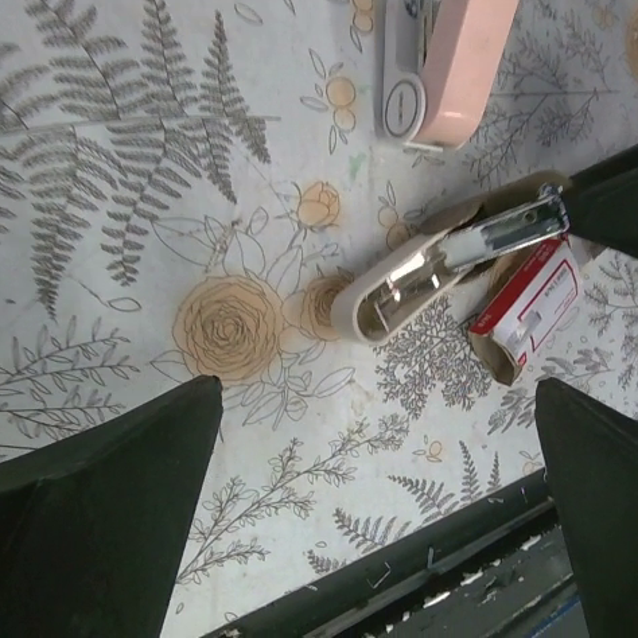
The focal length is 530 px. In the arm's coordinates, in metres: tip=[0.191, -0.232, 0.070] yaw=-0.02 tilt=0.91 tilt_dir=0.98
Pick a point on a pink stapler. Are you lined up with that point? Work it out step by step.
Pink stapler: pixel (446, 39)
Spot straight below the gripper: (283, 350)
Gap right in the picture: about 0.047 m
Gap up in the picture: about 0.110 m
Picture right, in the arm's axes = (cos(yaw), sin(yaw)) = (cos(-0.02), sin(-0.02)) = (1.000, -0.020)
Picture up, in the arm's axes = (-sin(yaw), cos(yaw)) = (0.020, 1.000)
Move = gap right * picture right + gap up * picture up = 0.047 * (1.000, -0.020) + 0.110 * (0.020, 1.000) = (0.049, 0.109) m
New position = tip + move = (0.191, -0.232) + (0.049, 0.109) = (0.240, -0.123) m
Distance to move = sqrt(0.049^2 + 0.109^2) = 0.120 m
Lined up (within 0.02 m)? 0.120 >= 0.02, so no
